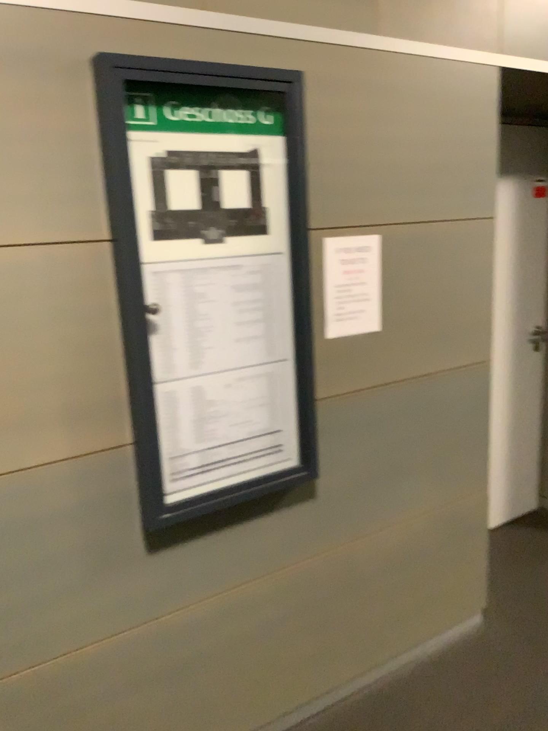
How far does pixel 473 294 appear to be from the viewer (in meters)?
2.14

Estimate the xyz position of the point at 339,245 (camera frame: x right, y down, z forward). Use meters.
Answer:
(0.20, -0.33, 1.79)

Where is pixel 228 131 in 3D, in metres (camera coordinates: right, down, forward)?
(-0.11, -0.57, 1.55)

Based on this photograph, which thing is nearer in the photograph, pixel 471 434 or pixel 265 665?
pixel 265 665

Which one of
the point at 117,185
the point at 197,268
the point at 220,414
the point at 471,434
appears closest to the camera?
the point at 117,185

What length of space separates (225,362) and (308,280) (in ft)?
1.06

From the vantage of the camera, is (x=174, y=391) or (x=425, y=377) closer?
(x=174, y=391)

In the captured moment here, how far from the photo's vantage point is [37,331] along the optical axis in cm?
139

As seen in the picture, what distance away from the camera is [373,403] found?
77.0 inches

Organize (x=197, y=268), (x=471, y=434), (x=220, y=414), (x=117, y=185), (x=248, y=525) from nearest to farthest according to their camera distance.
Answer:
(x=117, y=185), (x=197, y=268), (x=220, y=414), (x=248, y=525), (x=471, y=434)

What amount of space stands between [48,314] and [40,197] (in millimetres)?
258

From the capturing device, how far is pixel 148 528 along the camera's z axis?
5.25 feet

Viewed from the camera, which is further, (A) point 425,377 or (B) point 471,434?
(B) point 471,434

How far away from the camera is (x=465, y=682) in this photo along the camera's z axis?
2.17 meters

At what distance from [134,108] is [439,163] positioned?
3.35 ft

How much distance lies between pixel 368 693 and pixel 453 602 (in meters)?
0.48

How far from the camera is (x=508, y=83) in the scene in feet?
8.59

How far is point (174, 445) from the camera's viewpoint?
1.61m

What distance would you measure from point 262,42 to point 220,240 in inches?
20.2

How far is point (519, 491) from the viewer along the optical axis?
10.6 feet

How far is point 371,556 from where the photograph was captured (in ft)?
6.77

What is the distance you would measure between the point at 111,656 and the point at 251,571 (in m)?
0.44

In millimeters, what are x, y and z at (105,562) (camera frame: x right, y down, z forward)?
(-426, 522, 1561)
